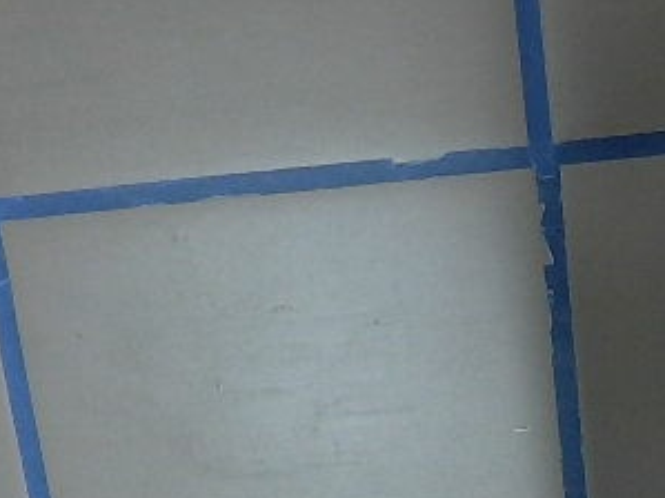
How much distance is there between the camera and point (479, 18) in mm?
413

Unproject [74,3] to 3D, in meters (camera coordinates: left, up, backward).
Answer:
(0.104, 0.100, -0.438)

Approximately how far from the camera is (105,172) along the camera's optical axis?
450mm

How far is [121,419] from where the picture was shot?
0.47m

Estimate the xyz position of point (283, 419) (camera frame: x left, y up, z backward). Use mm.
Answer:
(21, -75, -459)

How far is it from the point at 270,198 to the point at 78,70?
0.308 feet

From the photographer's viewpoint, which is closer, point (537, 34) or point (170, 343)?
point (537, 34)

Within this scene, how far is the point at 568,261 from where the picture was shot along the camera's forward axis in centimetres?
42.6

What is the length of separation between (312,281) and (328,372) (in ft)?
0.14

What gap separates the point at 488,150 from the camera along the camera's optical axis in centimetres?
42.2

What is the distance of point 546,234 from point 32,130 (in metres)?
0.22

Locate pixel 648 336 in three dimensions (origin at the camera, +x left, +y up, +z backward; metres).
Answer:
(-0.134, -0.037, -0.426)

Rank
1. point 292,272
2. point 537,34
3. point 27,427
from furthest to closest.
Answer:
point 27,427 > point 292,272 > point 537,34

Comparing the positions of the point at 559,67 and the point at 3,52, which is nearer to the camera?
the point at 559,67

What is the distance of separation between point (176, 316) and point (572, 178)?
0.590 ft

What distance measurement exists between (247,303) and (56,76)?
0.12 meters

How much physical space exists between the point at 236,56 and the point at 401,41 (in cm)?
6.8

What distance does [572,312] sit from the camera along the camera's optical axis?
1.409 ft

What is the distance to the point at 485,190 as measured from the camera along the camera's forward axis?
1.397 ft

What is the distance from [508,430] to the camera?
44.4 cm

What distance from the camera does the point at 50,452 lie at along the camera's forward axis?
479mm

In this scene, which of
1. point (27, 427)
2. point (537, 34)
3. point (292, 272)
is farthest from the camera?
point (27, 427)
